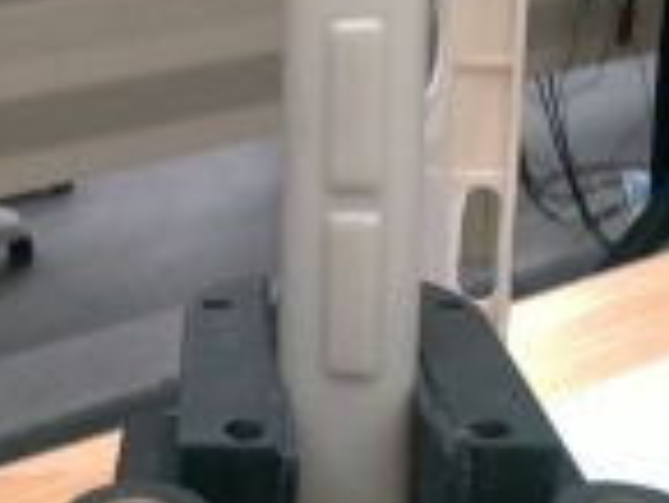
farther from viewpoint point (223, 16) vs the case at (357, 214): point (223, 16)
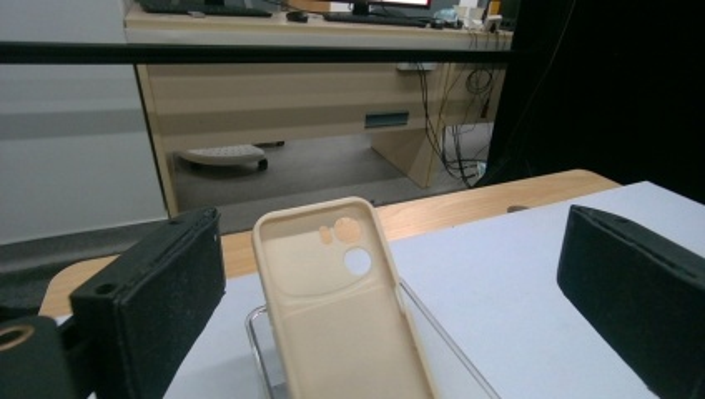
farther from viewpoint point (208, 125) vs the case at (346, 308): point (208, 125)
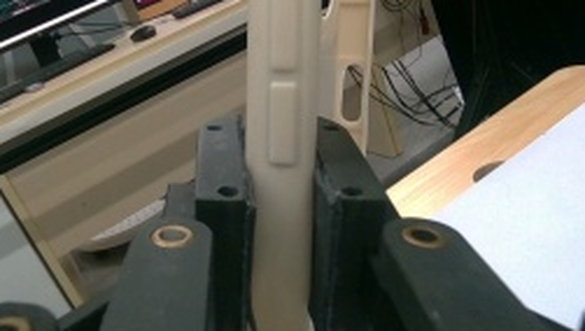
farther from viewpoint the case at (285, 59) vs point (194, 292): the case at (285, 59)
